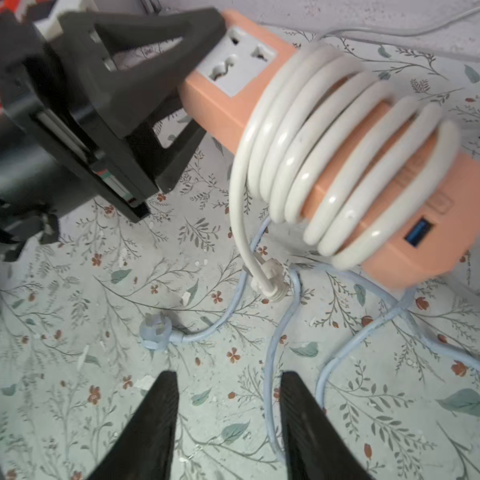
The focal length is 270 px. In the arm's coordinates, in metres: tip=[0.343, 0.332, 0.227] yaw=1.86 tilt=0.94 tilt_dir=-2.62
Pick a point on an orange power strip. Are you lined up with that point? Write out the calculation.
Orange power strip: at (462, 195)
Going straight down, the gripper lands at: (289, 376)
Gap right in the picture ~ 0.090 m
Gap up in the picture ~ 0.063 m
Picture right, in the arm's axes = (cos(yaw), sin(yaw)) = (cos(1.86), sin(1.86)) = (-0.285, 0.958)
Picture up, in the arm's axes = (-sin(yaw), cos(yaw)) = (-0.958, -0.285)
Move = gap right * picture right + gap up * picture up = 0.090 * (-0.285, 0.958) + 0.063 * (-0.958, -0.285) = (-0.086, 0.068) m
New position = tip + move = (0.343, 0.332) + (-0.086, 0.068) = (0.257, 0.400) m
Distance to move = sqrt((-0.086)**2 + 0.068**2) = 0.110 m
Lined up (within 0.02 m)? 0.110 >= 0.02, so no
